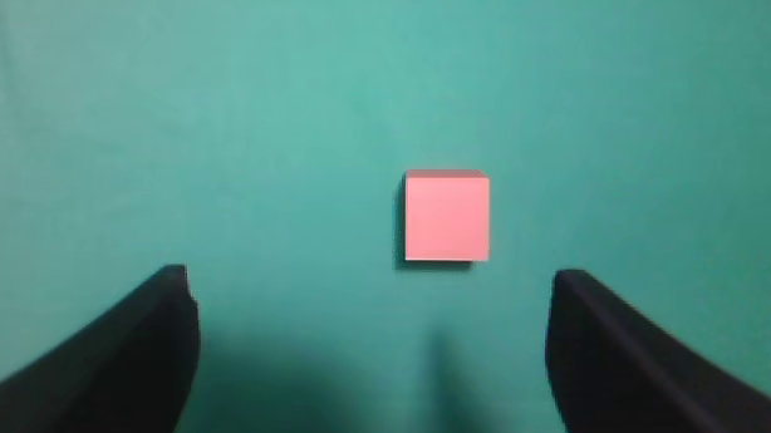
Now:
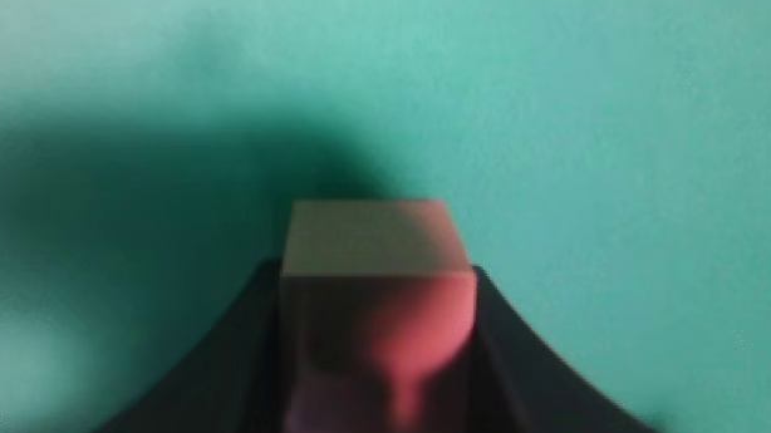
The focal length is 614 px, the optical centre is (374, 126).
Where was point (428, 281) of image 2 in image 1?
moved
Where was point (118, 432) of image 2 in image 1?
on the gripper
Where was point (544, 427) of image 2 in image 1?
on the gripper
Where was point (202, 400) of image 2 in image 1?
on the gripper
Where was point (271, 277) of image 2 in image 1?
on the gripper
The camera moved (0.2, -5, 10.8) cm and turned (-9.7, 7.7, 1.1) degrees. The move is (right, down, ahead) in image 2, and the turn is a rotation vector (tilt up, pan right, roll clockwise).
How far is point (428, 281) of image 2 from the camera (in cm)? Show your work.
Same point in image 1: it moved, so can't triangulate
Depth by eye ~ 8.8 cm
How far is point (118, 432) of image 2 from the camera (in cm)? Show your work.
Same point in image 1: it moves with the camera, so can't triangulate
Depth by eye ~ 6.7 cm
